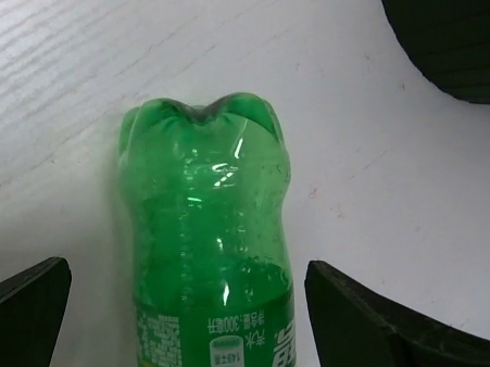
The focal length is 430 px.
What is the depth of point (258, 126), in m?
0.143
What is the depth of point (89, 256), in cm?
17.1
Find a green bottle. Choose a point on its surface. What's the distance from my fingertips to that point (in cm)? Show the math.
Where the fingertips would meet: at (185, 269), depth ≈ 14.9 cm
Green bottle: at (204, 171), depth ≈ 14.0 cm
Ahead = object depth − fingertip depth = 14.0 − 14.9 = -0.9 cm
Right of the fingertips ≈ 0.7 cm
Down from the fingertips ≈ -3.3 cm
Total distance = √(ahead² + right² + down²) = √((-0.9)² + 0.7² + (-3.3)²) = 3.5 cm
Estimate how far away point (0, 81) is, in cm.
15.0
